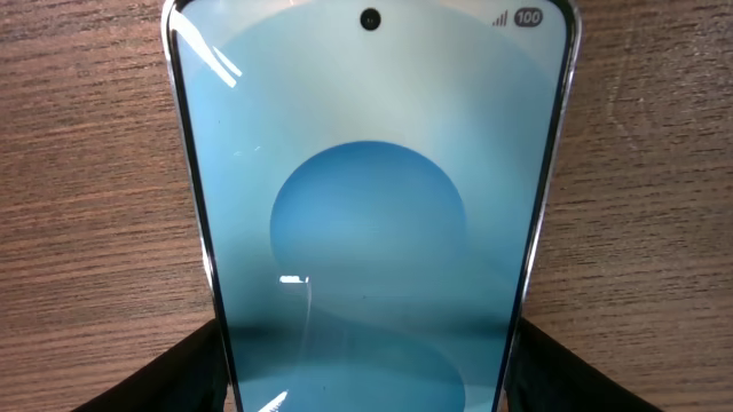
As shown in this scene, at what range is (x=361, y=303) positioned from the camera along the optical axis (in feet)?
0.262

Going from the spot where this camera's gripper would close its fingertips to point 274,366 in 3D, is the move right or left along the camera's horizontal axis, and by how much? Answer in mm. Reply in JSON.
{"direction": "left", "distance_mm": 21}

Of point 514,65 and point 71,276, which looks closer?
point 514,65

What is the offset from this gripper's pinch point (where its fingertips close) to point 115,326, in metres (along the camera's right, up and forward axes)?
(-0.066, 0.002, 0.003)

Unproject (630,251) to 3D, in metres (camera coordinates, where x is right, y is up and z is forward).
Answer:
(0.065, -0.011, 0.091)

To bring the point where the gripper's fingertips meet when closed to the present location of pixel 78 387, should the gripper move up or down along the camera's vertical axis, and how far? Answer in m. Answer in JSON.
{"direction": "down", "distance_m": 0.019}

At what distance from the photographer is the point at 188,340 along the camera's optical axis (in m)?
0.079

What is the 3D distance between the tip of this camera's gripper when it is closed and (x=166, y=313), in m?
0.052

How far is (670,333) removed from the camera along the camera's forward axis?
0.101 m

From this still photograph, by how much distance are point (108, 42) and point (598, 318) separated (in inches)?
5.17

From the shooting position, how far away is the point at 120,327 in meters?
0.098

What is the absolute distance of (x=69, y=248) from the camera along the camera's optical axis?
0.089m

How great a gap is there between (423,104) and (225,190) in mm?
40

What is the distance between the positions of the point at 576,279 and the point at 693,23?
0.060m

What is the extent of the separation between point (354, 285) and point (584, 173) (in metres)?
0.057

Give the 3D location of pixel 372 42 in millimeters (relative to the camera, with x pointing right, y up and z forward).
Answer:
(1, 27, 62)

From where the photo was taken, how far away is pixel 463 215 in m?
0.073

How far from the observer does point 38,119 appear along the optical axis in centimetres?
7.7

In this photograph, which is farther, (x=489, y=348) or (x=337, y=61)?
(x=489, y=348)

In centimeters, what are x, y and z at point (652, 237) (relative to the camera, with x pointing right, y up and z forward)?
(6.9, -0.7, 8.9)

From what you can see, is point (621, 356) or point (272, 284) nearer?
point (272, 284)

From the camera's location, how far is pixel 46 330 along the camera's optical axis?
3.88 inches

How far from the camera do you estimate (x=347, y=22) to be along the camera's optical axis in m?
0.060

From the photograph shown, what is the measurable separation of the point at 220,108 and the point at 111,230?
47 millimetres

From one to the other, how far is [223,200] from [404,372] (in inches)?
2.21
